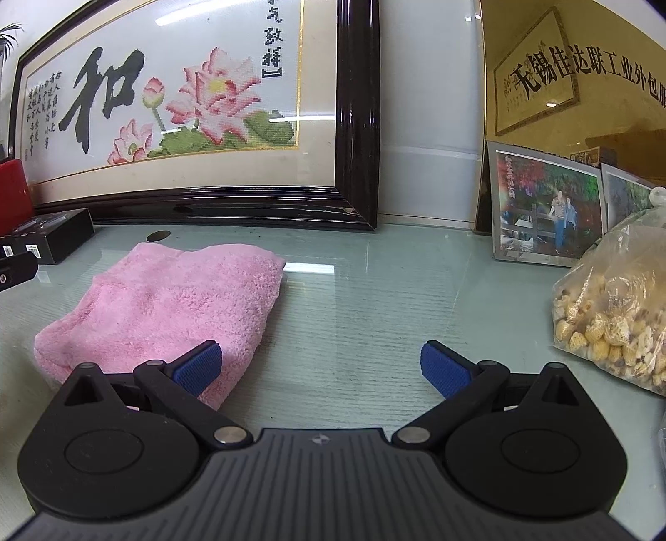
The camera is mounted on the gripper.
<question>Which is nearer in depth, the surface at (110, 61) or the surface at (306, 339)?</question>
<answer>the surface at (306, 339)</answer>
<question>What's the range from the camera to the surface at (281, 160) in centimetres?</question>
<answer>35.2 centimetres</answer>
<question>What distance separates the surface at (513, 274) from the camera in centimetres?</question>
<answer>28.0 centimetres</answer>
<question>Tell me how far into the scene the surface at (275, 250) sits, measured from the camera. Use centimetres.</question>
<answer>32.8 centimetres</answer>
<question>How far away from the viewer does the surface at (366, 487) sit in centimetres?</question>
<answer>4.3 centimetres</answer>
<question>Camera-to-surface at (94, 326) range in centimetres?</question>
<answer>18.2 centimetres</answer>
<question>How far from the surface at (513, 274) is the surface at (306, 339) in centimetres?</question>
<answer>22.5 centimetres</answer>
